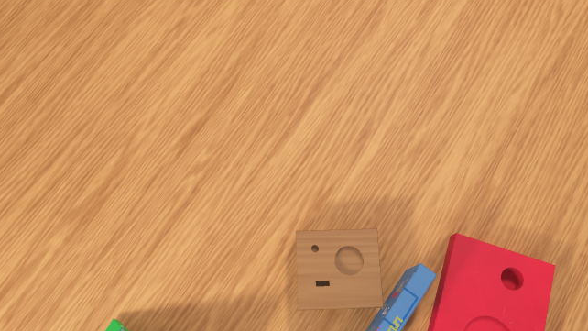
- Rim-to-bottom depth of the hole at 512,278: 1.3 cm
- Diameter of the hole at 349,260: 2.2 cm
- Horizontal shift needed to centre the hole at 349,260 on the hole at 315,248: 2.8 cm
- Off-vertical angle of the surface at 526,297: 90°
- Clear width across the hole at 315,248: 0.6 cm
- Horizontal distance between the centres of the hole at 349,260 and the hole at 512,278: 12.8 cm
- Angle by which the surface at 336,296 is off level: 0°
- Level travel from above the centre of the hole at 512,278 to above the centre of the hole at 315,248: 15.5 cm
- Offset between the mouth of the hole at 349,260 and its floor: 0.4 cm
